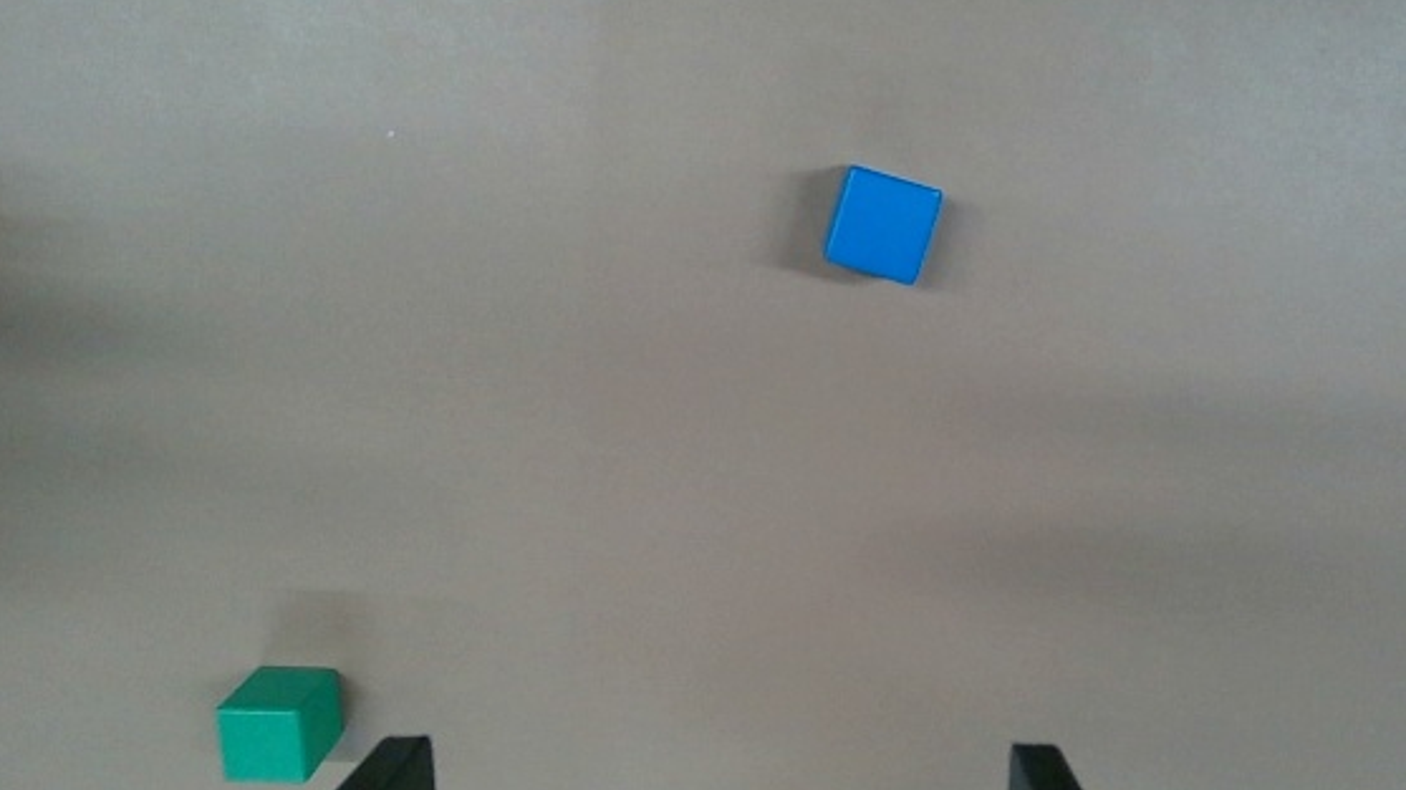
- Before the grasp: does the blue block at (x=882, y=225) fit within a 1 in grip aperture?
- No
